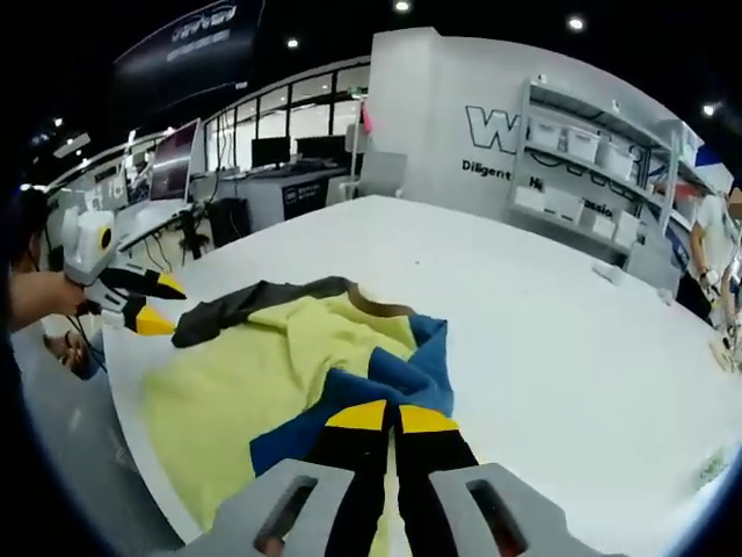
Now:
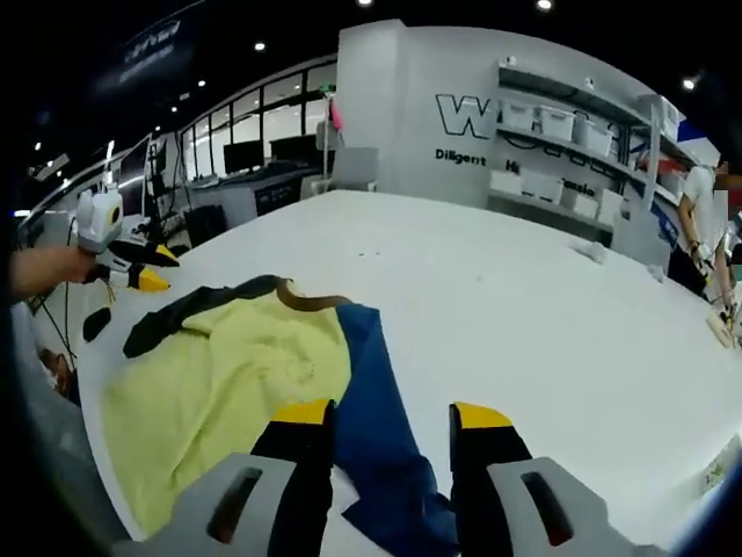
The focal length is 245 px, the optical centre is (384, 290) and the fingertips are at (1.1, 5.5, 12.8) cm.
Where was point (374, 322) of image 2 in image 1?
[442, 333]
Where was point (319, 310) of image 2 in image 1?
[391, 317]
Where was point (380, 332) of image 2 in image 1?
[444, 343]
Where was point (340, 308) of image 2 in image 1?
[410, 316]
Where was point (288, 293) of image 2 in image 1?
[360, 296]
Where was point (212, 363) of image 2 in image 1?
[290, 360]
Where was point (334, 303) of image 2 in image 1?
[405, 312]
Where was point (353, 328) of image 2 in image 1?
[423, 338]
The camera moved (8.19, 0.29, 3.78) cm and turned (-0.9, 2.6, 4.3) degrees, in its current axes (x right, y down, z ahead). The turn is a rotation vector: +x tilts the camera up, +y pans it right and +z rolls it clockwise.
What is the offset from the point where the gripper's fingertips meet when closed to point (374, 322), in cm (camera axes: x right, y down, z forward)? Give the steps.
In image 1: (442, 333)
Lens distortion: small
Corrected for the turn = (442, 333) rotated by (0.9, -2.6, -4.3) degrees = (433, 325)
Disparity in x = 433 - 374 = 59 px
Pixels from centre = 433 - 384 = 49 px
Depth = (focal length × move right - pixels from centre × move ahead) / disparity = (245 × 8.19 - 49 × 3.78) / 59 = (2006.55 - 185.22) / 59 = 1821.33 / 59 = 30.9 cm
Right of the camera = (x - centre x) × depth / focal length = (374 - 384) × 30.9 / 245 = -1.3 cm
Down from the camera = (y - centre y) × depth / focal length = (322 - 290) × 30.9 / 245 = 4.0 cm
From the fingertips = (right, down, depth) - fingertips = (-1.3, 4.0, 30.9) - (1.1, 5.5, 12.8) = (-2.4, -1.5, 18.1) cm
Would closing now pinch that exact spot? no
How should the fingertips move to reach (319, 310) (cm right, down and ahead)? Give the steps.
In image 1: (391, 317)
Lens distortion: small
Corrected for the turn = (391, 317) rotated by (0.9, -2.6, -4.3) degrees = (382, 313)
Disparity in x = 382 - 319 = 63 px
Pixels from centre = 382 - 384 = -2 px
Depth = (focal length × move right - pixels from centre × move ahead) / disparity = (245 × 8.19 - (-2) × 3.78) / 63 = (2006.55 - (-7.56)) / 63 = 2014.11 / 63 = 32.0 cm
Right of the camera ≈ -8.7 cm
Down from the camera ≈ 2.7 cm
From the fingertips = (right, down, depth) - fingertips = (-8.7, 2.7, 32.0) - (1.1, 5.5, 12.8) = (-9.8, -2.8, 19.2) cm
Would closing now pinch that exact spot? no
